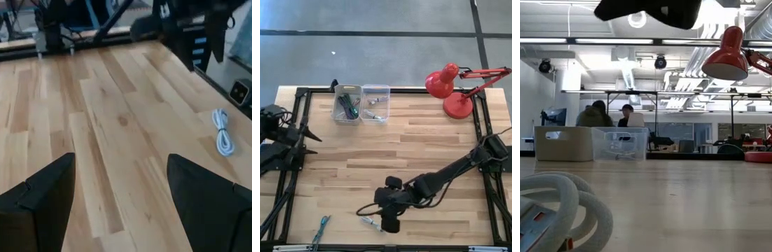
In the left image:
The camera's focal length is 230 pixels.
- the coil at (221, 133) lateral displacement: 209 mm right
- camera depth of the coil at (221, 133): 429 mm
